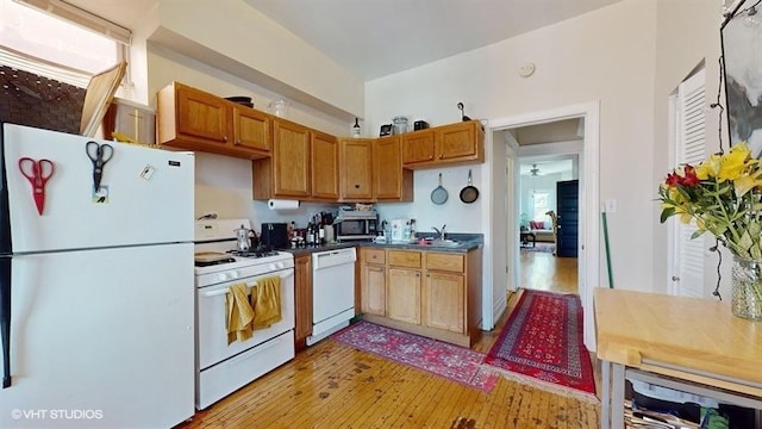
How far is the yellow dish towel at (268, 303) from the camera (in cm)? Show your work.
Opposite edges: (266, 277), (267, 328)
Actual size ≈ 37.9 cm
Size in the image = √((267 − 266)² + (328 − 277)²) = 51 px
Focal length ≈ 290 px
Depth = focal length × actual size / size in the image = 290 × 37.9 / 51 = 215.5 cm
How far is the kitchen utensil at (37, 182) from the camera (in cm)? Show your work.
Opposite edges: (19, 158), (43, 214)
Actual size ≈ 25.6 cm
Size in the image = √((43 − 19)² + (214 − 158)²) = 61 px
Depth = focal length × actual size / size in the image = 290 × 25.6 / 61 = 121.7 cm
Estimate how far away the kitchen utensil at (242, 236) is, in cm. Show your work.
Opposite edges: (242, 224), (244, 251)
Actual size ≈ 23.8 cm
Size in the image = √((244 − 242)² + (251 − 224)²) = 27 px
Depth = focal length × actual size / size in the image = 290 × 23.8 / 27 = 255.6 cm
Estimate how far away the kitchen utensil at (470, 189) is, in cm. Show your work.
Opposite edges: (472, 170), (460, 199)
Actual size ≈ 35.6 cm
Size in the image = √((472 − 460)² + (199 − 170)²) = 31 px
Depth = focal length × actual size / size in the image = 290 × 35.6 / 31 = 333.0 cm
